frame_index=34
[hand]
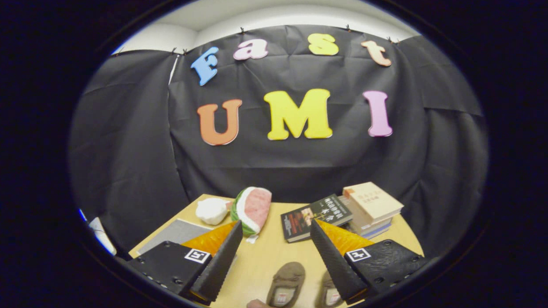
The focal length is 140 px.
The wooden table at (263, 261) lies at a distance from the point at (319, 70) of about 107.3 cm.
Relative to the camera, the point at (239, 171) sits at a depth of 86.4 cm.
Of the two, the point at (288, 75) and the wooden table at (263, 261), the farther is the point at (288, 75).
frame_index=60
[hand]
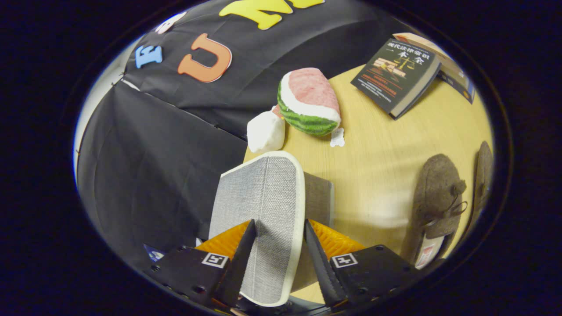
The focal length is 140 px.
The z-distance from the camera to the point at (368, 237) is 17.7 cm.
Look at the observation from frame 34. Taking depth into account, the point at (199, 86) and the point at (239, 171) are 77.4 cm apart.
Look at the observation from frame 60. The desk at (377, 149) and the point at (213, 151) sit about 94.6 cm from each other.
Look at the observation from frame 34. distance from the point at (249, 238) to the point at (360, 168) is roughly 70.4 cm
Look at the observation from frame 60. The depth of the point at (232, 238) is 9.5 cm.
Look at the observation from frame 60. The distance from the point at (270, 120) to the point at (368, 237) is 43.3 cm.
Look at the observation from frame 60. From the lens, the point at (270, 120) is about 42.6 cm away.
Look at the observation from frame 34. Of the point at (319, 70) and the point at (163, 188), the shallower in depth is the point at (319, 70).
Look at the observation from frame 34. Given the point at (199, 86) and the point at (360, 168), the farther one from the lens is the point at (199, 86).
